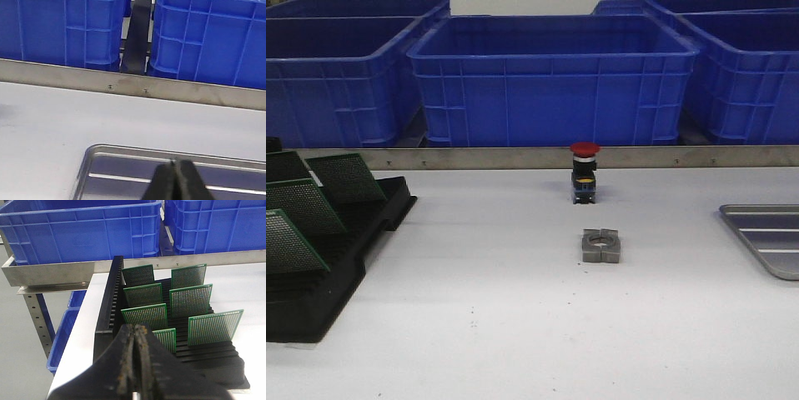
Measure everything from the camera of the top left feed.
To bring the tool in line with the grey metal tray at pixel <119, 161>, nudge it left.
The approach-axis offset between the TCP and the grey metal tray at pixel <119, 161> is 27.6 cm.
